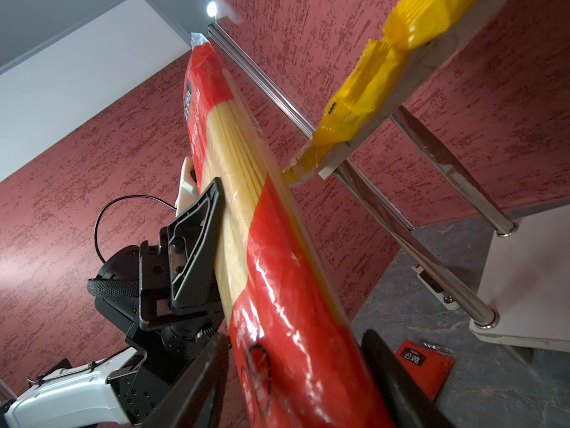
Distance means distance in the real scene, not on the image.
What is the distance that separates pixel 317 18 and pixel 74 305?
879 millimetres

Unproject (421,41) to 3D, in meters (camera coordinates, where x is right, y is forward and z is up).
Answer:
(0.071, 0.120, 0.083)

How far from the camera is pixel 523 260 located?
31.9 centimetres

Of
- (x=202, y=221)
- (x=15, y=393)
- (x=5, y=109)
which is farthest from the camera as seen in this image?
(x=5, y=109)

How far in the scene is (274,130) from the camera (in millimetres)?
821

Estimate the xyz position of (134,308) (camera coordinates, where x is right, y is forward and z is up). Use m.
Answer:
(-0.148, 0.244, -0.087)

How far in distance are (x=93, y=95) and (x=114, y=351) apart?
0.686 m

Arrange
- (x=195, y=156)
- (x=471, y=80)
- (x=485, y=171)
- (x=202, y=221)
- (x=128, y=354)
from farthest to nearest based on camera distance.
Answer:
1. (x=485, y=171)
2. (x=471, y=80)
3. (x=128, y=354)
4. (x=195, y=156)
5. (x=202, y=221)

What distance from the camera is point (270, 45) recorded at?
27.56 inches

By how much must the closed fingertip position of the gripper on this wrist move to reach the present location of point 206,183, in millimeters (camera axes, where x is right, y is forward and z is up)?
(-58, 78, 68)

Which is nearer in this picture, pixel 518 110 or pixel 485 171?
pixel 518 110

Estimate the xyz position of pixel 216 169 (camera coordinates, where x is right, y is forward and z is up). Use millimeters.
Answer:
(-41, 147, 25)

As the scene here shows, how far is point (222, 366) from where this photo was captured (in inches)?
3.47

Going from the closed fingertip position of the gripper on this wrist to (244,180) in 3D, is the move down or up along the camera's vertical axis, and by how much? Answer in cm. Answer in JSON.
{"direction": "up", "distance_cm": 6.3}

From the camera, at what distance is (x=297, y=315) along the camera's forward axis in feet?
0.252

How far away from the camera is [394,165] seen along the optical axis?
688 millimetres

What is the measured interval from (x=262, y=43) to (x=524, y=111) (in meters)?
0.654

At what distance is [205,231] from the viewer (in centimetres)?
15.2

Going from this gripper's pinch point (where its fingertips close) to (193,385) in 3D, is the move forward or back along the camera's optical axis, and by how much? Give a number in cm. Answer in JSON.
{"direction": "back", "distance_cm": 2.5}

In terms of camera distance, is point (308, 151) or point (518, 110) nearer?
point (308, 151)

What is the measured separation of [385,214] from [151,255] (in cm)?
25.8

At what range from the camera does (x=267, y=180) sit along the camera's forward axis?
4.38 inches

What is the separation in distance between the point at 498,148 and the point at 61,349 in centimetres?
106.5

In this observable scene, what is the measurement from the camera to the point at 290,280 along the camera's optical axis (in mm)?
83

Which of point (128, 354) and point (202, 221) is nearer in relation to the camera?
point (202, 221)

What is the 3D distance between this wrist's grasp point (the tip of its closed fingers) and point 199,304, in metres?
0.093

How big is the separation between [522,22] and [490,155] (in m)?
0.228
